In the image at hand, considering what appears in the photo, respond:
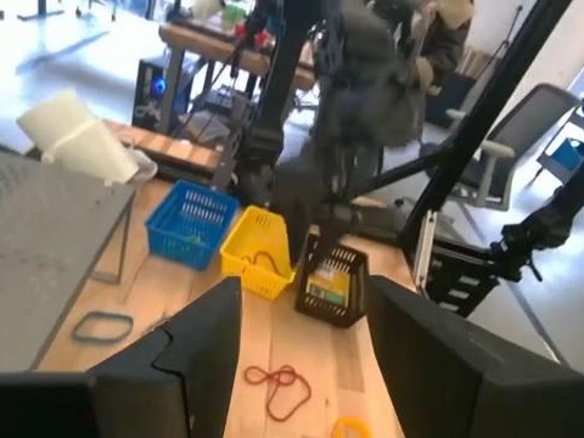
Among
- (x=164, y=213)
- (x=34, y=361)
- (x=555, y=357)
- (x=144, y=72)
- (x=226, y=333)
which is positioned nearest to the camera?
(x=226, y=333)

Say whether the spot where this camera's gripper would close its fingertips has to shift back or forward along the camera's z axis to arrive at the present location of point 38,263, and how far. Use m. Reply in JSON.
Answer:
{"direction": "forward", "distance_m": 0.211}

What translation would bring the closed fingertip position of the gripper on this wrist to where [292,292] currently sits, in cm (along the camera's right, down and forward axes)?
(-0.4, 9.7, 51.8)

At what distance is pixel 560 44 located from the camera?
11.980 ft

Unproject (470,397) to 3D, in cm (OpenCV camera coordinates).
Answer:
(2.8, 2.8, 6.2)

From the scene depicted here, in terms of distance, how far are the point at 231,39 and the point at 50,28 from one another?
292.5cm

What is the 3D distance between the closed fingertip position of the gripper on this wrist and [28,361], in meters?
0.244

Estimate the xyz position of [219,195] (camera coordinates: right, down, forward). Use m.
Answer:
(-0.126, -0.041, 0.680)

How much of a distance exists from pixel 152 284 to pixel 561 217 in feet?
2.535

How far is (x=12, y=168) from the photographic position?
0.405 metres

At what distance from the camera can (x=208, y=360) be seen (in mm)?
68

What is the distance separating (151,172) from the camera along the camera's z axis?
0.697 meters

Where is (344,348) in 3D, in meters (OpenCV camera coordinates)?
(0.076, 0.187, 0.571)

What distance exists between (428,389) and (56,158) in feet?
1.894

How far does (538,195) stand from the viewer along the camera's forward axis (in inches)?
150.96

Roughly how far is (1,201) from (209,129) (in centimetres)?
228.4

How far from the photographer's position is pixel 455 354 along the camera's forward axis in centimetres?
6.5

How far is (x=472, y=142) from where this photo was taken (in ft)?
2.312

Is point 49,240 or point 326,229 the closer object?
point 49,240

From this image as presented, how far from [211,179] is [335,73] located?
1.544 feet

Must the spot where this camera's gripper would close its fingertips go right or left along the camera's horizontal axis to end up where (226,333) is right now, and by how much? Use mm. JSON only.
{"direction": "left", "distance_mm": 18}

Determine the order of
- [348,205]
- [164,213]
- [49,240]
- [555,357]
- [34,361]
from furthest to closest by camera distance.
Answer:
[555,357] → [164,213] → [348,205] → [49,240] → [34,361]

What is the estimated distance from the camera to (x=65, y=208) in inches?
15.12

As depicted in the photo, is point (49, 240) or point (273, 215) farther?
point (273, 215)

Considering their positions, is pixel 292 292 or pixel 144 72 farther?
pixel 144 72

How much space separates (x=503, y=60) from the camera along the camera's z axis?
64.1cm

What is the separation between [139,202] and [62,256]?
1.192ft
